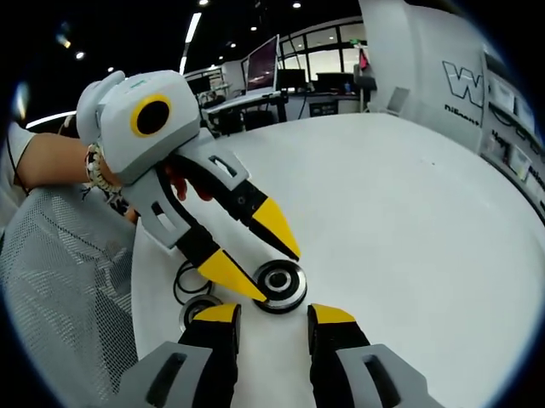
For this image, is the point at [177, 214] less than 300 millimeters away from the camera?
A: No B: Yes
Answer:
B: Yes
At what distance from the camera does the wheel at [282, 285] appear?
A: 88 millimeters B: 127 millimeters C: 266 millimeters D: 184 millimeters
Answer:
B: 127 millimeters
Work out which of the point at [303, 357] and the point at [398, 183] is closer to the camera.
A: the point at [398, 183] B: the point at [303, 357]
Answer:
B: the point at [303, 357]
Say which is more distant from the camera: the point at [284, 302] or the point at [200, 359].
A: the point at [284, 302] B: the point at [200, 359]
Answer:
A: the point at [284, 302]
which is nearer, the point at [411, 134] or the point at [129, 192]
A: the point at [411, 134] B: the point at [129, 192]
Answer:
B: the point at [129, 192]
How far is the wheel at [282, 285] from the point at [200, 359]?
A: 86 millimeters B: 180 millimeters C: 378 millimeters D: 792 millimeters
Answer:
A: 86 millimeters
